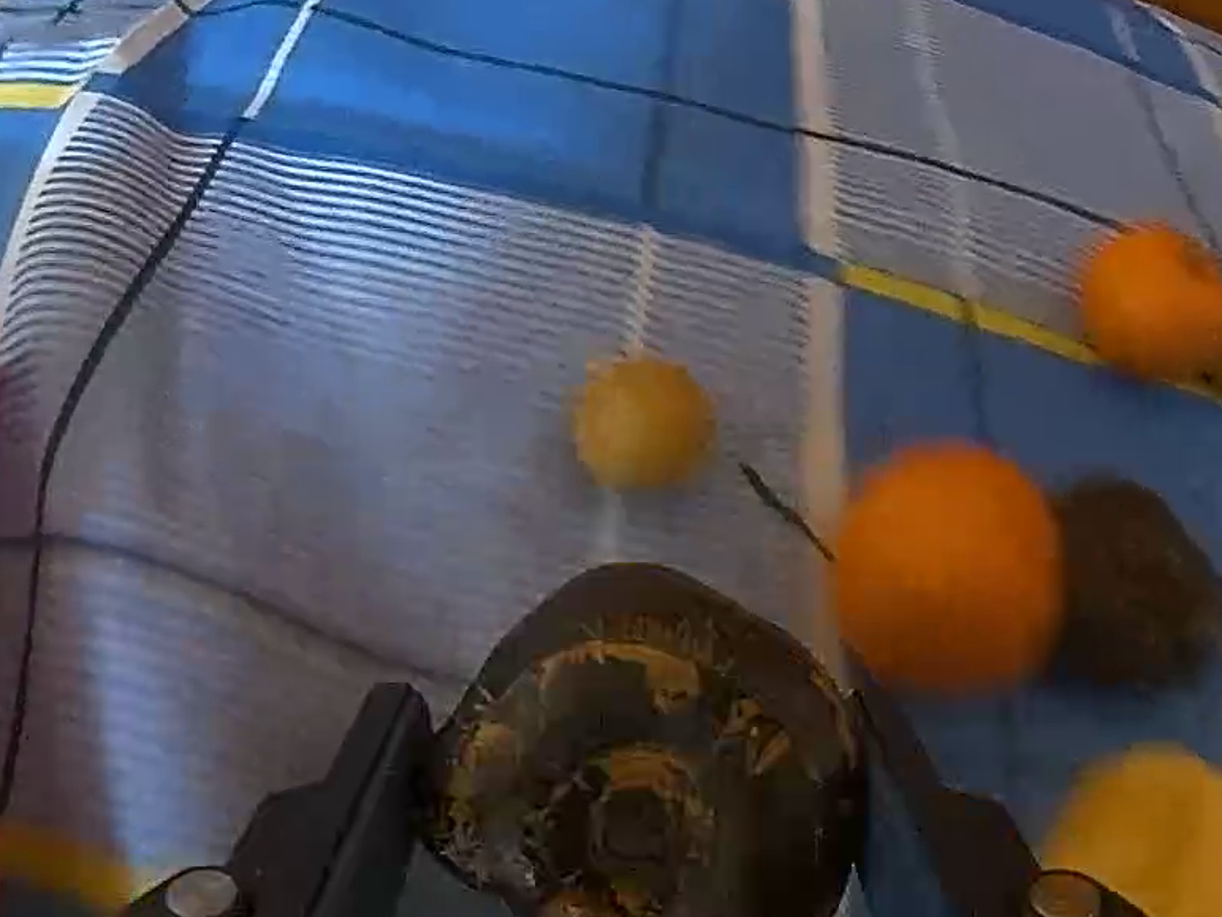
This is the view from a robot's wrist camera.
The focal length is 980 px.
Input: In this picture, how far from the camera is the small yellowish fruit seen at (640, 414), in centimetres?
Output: Estimated at 16.1 cm.
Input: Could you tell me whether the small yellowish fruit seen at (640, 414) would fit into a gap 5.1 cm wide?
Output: yes
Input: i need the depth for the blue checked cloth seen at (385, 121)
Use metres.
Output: It's about 0.209 m away.
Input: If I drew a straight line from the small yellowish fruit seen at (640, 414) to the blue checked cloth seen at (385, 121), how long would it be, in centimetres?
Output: Estimated: 10.2 cm.
